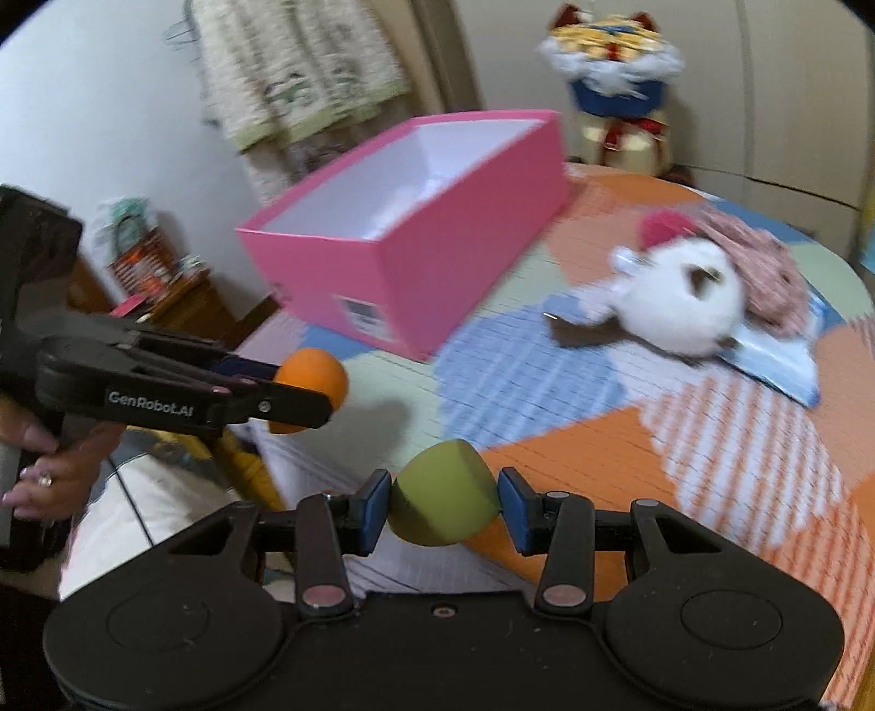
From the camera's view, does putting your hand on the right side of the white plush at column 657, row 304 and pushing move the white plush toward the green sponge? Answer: Yes
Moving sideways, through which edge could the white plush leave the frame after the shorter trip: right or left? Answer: Right
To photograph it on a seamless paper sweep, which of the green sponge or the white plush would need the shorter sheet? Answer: The green sponge
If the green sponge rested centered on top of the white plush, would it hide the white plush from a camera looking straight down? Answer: No
